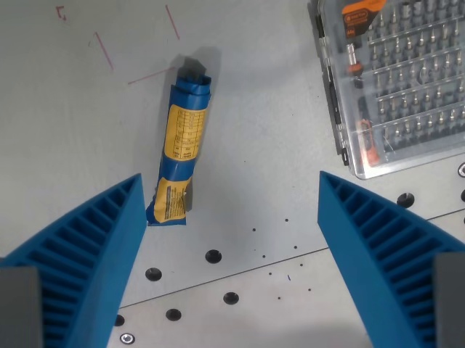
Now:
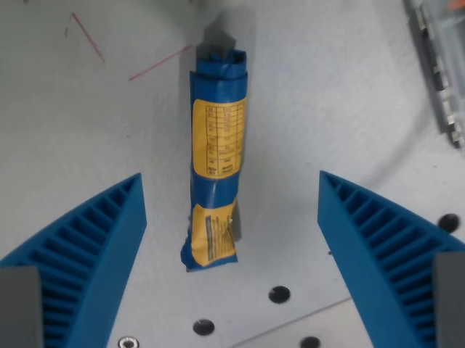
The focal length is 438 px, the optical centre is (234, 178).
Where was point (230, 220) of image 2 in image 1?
[184, 193]
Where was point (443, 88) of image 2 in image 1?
[339, 122]
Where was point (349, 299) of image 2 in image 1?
[262, 266]
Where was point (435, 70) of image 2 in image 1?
[335, 110]
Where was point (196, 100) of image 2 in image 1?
[172, 105]
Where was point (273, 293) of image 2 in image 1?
[209, 255]
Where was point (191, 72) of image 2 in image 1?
[172, 85]
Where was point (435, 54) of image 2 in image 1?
[336, 99]
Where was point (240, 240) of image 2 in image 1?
[190, 210]
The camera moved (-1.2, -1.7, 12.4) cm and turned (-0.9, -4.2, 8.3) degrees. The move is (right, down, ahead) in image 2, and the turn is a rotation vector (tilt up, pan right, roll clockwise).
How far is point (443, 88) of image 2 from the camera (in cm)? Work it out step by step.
Match in image 1: (339, 122)
Lens distortion: small
With the camera's turn undone = (339, 122) rotated by (0.9, 4.2, -8.3) degrees = (364, 97)
Shift in x = 364 - 443 = -79 px
Pixels from centre = 364 - 234 = 130 px
Depth = (focal length * move right - pixels from centre * move ahead) / shift = (438 * (-1.2) - 130 * 12.4) / (-79) = (-525.6 - 1612) / (-79) = -2137.6 / (-79) = 27.1 cm
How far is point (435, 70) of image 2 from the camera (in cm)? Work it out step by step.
Match in image 1: (335, 110)
Lens distortion: small
With the camera's turn undone = (335, 110) rotated by (0.9, 4.2, -8.3) degrees = (358, 85)
Shift in x = 358 - 435 = -77 px
Pixels from centre = 358 - 234 = 124 px
Depth = (focal length * move right - pixels from centre * move ahead) / shift = (438 * (-1.2) - 124 * 12.4) / (-77) = (-525.6 - 1537.6) / (-77) = -2063.2 / (-77) = 26.8 cm
